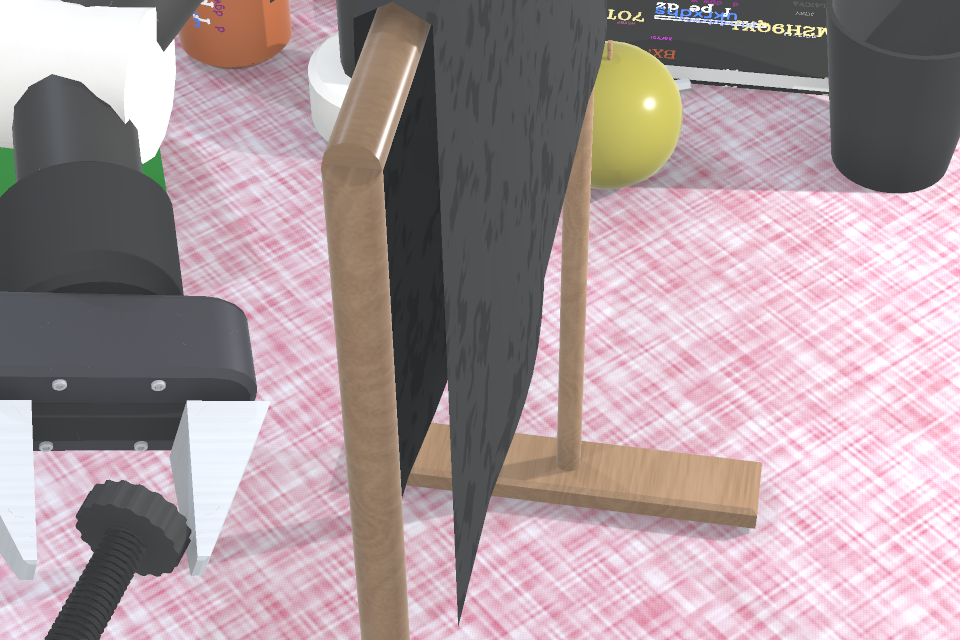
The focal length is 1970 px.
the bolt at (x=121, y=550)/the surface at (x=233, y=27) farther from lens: The surface at (x=233, y=27)
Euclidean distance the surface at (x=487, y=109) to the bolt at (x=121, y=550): 0.302 m
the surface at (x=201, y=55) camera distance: 1.039 m
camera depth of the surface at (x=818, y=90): 1.026 m
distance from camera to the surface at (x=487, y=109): 0.410 m
